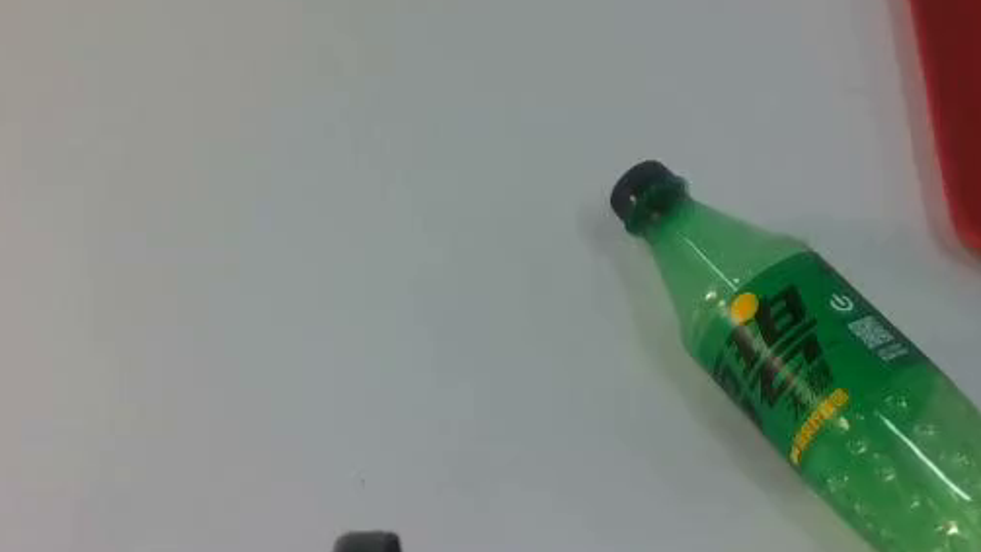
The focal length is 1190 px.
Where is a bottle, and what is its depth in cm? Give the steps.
Pixel: (863, 414)
Endpoints: (794, 465), (921, 352)
Apparent span = sqrt((921 - 794)^2 + (465 - 352)^2) = 170 px
Real span ≈ 5.8 cm
Depth = focal length * real span / apparent span = 1190 * 5.8 / 170 = 40.6 cm
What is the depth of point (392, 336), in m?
0.49
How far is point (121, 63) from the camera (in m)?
0.61
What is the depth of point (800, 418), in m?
0.42
